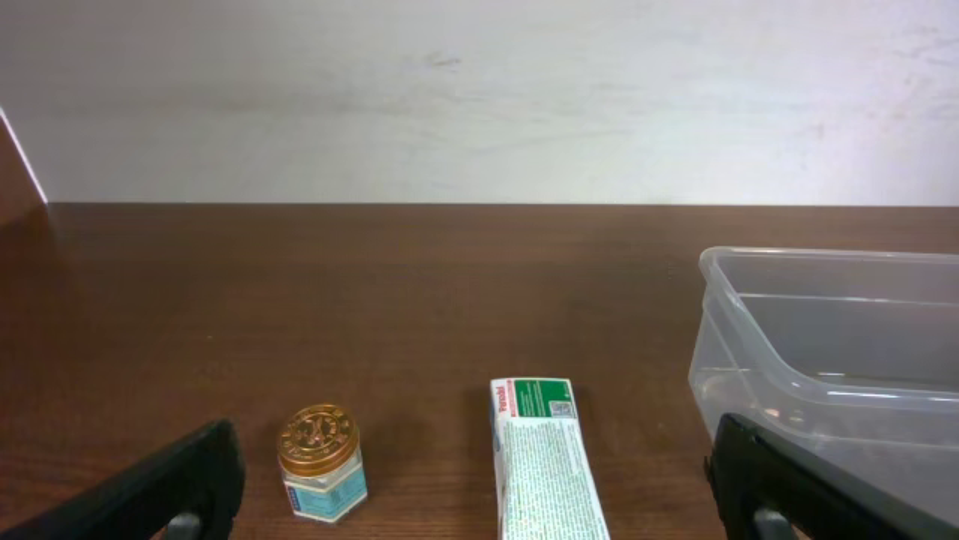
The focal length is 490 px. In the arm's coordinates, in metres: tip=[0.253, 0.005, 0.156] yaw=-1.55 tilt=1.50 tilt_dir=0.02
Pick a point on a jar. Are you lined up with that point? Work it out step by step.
Jar: pixel (318, 443)
Spot straight below the gripper: below the image
Offset right in the image ≈ -0.078 m
Offset up in the image ≈ 0.101 m
Image right, in the arm's axes = (cos(yaw), sin(yaw)) = (cos(-1.55), sin(-1.55)) = (0.021, -1.000)
Image up, in the arm's axes = (-sin(yaw), cos(yaw)) = (1.000, 0.021)
Move = offset right * image right + offset up * image up = -0.078 * (0.021, -1.000) + 0.101 * (1.000, 0.021) = (0.099, 0.080) m
Target = tip + move = (0.253, 0.005) + (0.099, 0.080) = (0.352, 0.085) m
Distance to move = sqrt(0.099^2 + 0.080^2) = 0.127 m
Lined up (within 0.02 m)? 0.127 >= 0.02, so no
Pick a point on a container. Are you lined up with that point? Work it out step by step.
Container: pixel (827, 353)
Spot straight below the gripper: below the image
Offset right in the image ≈ 0.249 m
Offset up in the image ≈ 0.201 m
Image right, in the arm's axes = (cos(yaw), sin(yaw)) = (cos(-1.55), sin(-1.55)) = (0.021, -1.000)
Image up, in the arm's axes = (-sin(yaw), cos(yaw)) = (1.000, 0.021)
Move = offset right * image right + offset up * image up = 0.249 * (0.021, -1.000) + 0.201 * (1.000, 0.021) = (0.206, -0.245) m
Target = tip + move = (0.253, 0.005) + (0.206, -0.245) = (0.459, -0.240) m
Distance to move = sqrt(0.206^2 + (-0.245)^2) = 0.320 m
Lined up (within 0.02 m)? 0.320 >= 0.02, so no
